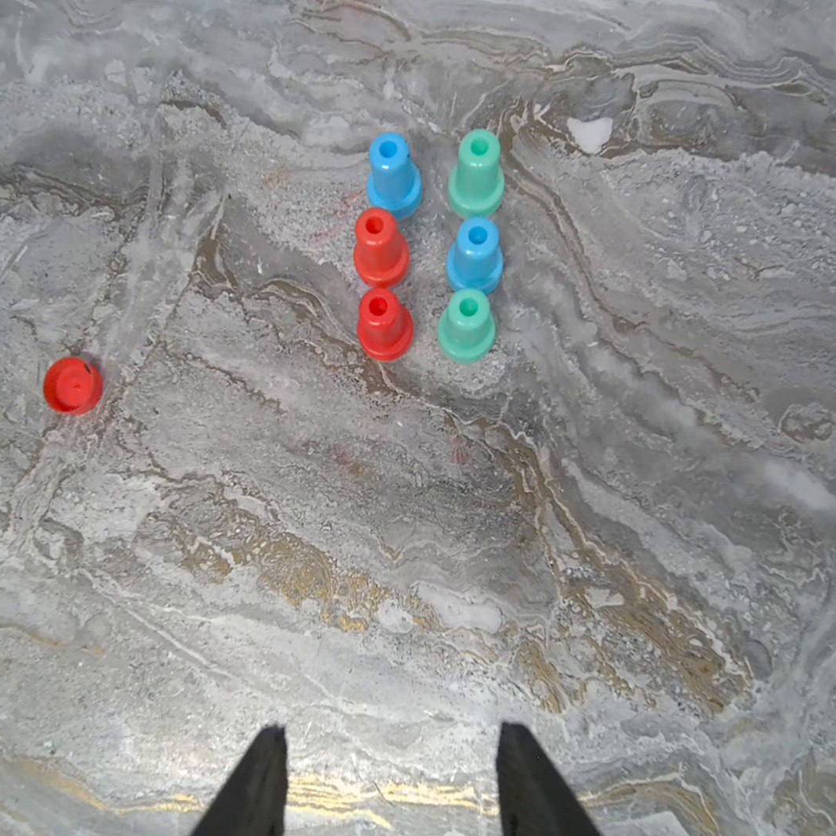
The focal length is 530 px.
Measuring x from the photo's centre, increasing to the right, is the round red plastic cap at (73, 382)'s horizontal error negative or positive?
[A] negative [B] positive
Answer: A
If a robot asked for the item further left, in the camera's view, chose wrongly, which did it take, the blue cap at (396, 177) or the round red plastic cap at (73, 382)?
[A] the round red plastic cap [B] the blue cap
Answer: B
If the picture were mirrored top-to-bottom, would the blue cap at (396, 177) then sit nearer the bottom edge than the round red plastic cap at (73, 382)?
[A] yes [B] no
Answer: A
